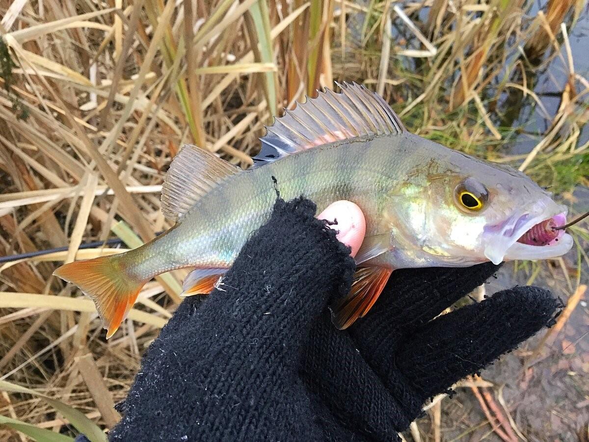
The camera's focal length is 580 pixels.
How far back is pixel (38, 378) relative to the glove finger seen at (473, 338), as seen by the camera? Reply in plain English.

Close to 3.1 inches.

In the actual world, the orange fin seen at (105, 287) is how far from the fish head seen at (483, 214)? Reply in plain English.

Straight line: 6.0 inches.

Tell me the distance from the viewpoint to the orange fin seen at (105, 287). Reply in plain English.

The depth is 9.3 inches.

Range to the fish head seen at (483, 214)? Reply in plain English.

Its depth is about 8.3 inches.

